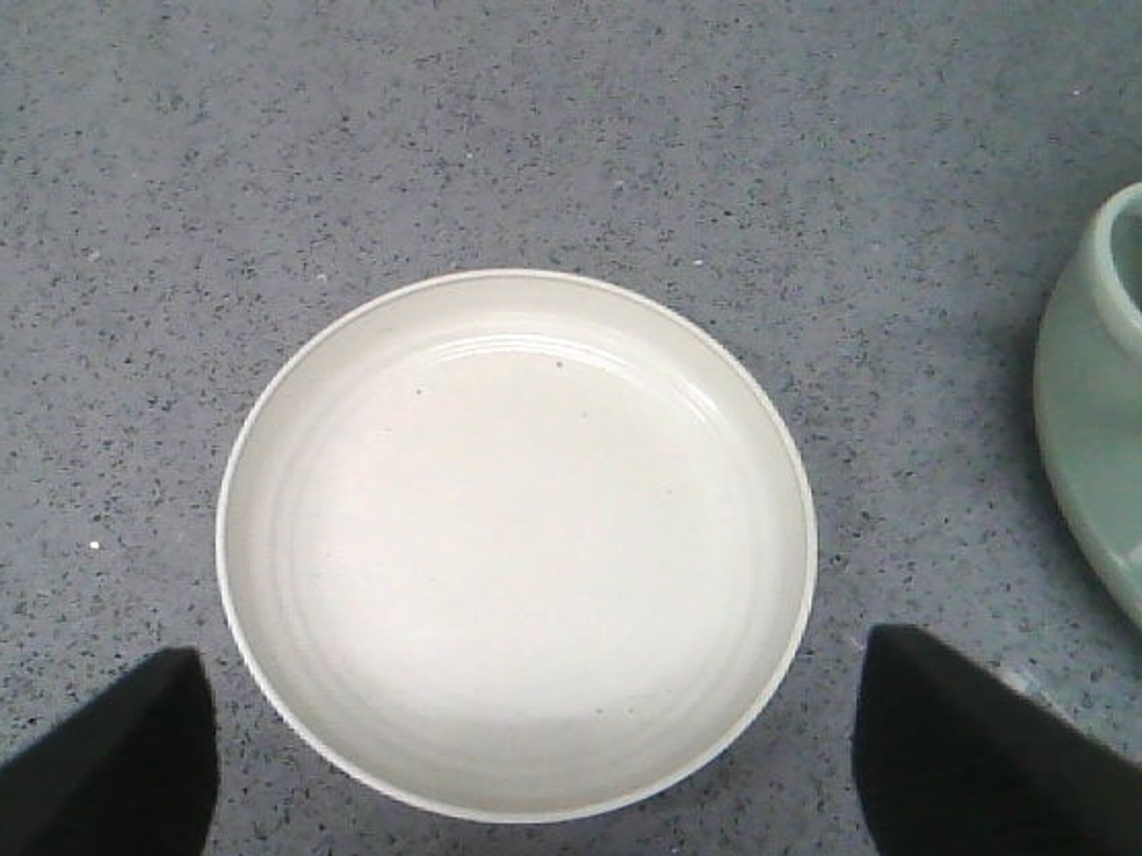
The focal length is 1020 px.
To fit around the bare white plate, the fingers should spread 19.0 centimeters.
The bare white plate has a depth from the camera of 34.6 centimeters.
